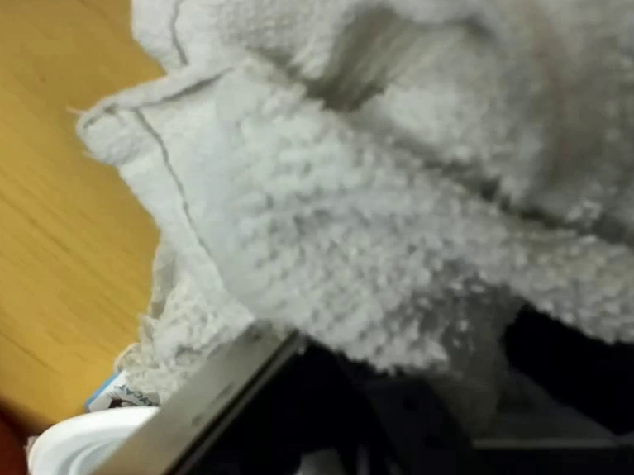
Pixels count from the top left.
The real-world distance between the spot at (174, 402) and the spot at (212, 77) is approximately 5.9cm.
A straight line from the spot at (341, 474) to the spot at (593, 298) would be 5.2cm long.
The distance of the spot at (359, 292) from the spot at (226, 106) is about 4.1cm.
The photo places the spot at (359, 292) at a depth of 10.5cm.
